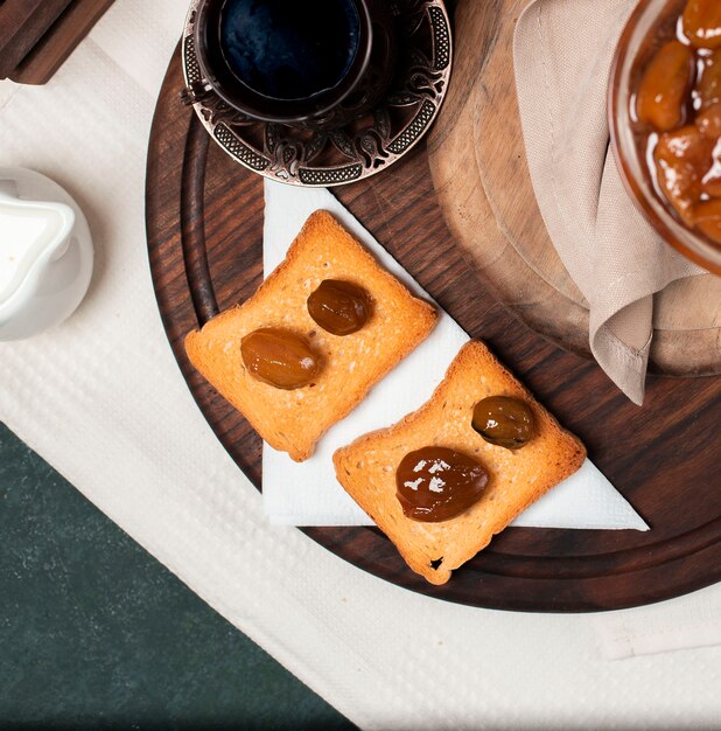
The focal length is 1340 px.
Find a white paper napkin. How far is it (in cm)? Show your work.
Position in the image: (392, 402)
Endpoints: (266, 272), (648, 528)
Size in the image = √((648 − 266)² + (528 − 272)²) = 460 px
Actual size ≈ 19.6 cm
Distance from the camera = focal length × actual size / size in the image = 1340 × 19.6 / 460 = 57.1 cm
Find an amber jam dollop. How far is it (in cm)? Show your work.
Position in the image: (439, 484)
Endpoints: (397, 489), (487, 477)
Size in the image = √((487 − 397)² + (489 − 477)²) = 91 px
Actual size ≈ 3.8 cm
Distance from the camera = focal length × actual size / size in the image = 1340 × 3.8 / 91 = 56.0 cm
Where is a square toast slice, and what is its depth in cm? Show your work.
Position in the image: (457, 434)
Endpoints: (373, 519), (544, 409)
Size in the image = √((544 − 373)² + (519 − 409)²) = 203 px
Actual size ≈ 8.6 cm
Distance from the camera = focal length × actual size / size in the image = 1340 × 8.6 / 203 = 56.8 cm
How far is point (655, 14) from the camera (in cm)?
45.5
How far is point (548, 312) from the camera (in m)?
0.552
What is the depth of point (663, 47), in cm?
45.5
